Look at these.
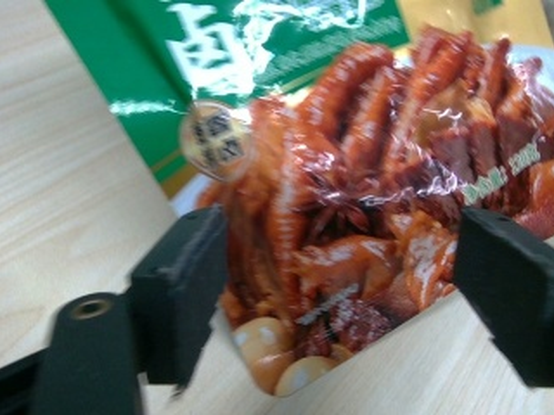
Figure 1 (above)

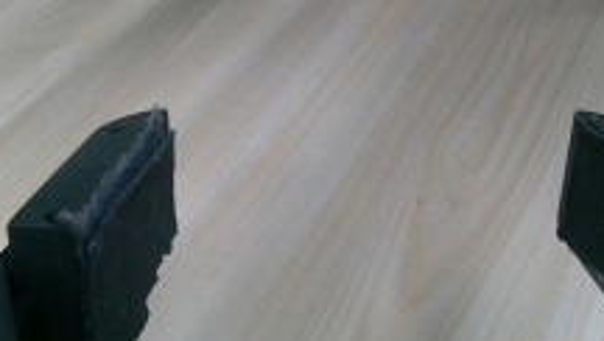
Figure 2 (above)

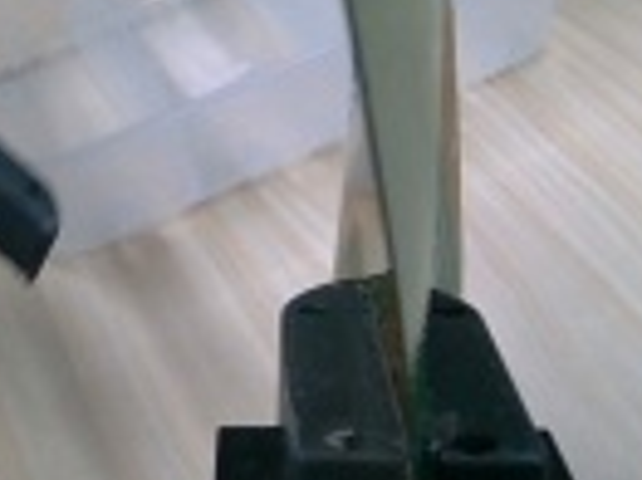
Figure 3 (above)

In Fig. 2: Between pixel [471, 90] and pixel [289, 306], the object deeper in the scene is pixel [471, 90].
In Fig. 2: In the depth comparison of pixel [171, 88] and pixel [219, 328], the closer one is pixel [219, 328].
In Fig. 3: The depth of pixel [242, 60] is 17 inches.
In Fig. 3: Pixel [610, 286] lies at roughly 13 inches from the camera.
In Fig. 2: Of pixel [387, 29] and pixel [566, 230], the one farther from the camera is pixel [387, 29].
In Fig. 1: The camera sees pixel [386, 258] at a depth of 5 inches.
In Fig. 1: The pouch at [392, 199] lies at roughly 5 inches from the camera.
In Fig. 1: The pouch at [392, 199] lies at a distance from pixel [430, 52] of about 2 inches.
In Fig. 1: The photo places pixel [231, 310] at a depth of 6 inches.
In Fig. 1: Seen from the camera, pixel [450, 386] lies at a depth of 5 inches.
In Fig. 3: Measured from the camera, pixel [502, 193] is 15 inches away.
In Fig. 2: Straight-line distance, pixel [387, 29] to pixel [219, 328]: 5 inches.
